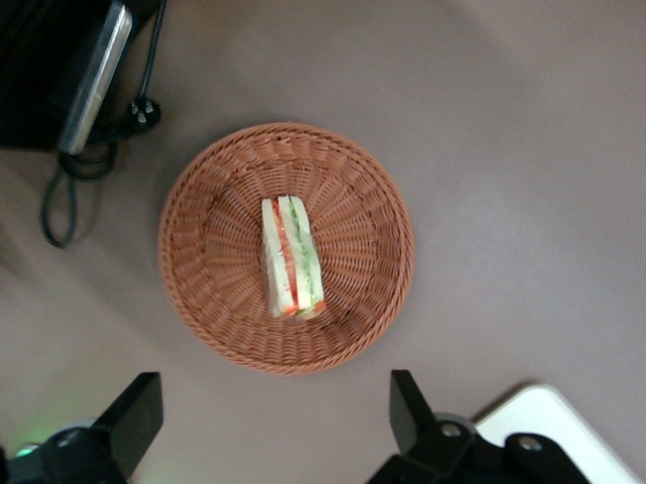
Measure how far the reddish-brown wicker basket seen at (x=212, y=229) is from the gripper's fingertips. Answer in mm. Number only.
353
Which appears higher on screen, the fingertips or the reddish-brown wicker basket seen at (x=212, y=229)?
the reddish-brown wicker basket seen at (x=212, y=229)
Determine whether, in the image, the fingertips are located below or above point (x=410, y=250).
below
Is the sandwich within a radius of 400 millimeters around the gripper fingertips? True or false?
true
